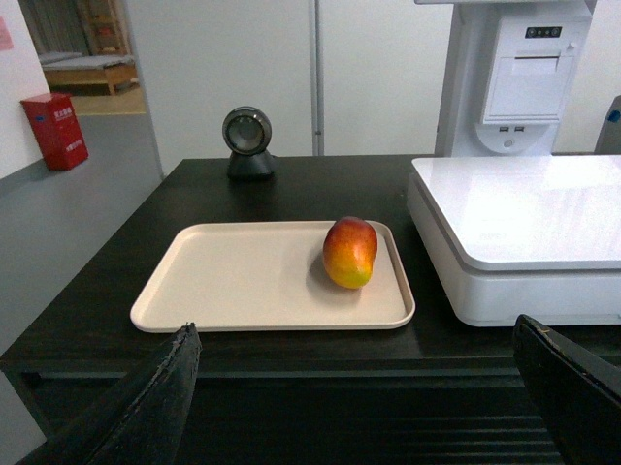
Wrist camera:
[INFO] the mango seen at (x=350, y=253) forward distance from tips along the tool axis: 28.7 centimeters
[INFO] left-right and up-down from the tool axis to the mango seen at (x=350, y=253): 2.7 centimeters to the right; 15.9 centimeters down
